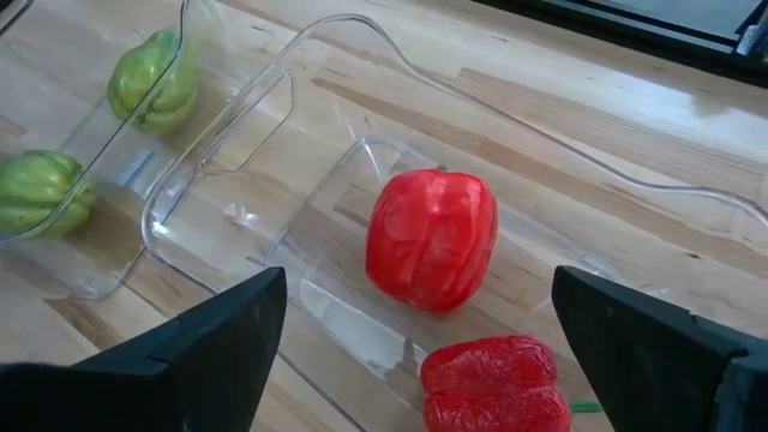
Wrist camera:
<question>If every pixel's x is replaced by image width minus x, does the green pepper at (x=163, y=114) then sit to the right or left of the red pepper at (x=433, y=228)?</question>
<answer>Right</answer>
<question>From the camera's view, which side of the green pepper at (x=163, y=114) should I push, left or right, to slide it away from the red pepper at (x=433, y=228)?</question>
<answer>Right</answer>
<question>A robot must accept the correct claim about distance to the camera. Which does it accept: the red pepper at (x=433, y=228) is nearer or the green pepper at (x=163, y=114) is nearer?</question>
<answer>The red pepper is nearer</answer>
